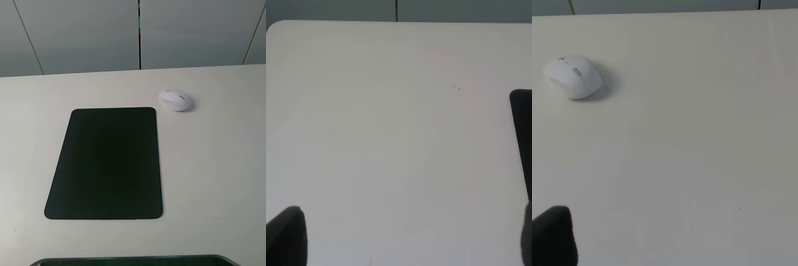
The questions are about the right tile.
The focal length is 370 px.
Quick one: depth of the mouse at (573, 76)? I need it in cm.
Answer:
48.9
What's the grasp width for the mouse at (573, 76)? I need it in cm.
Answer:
6.6
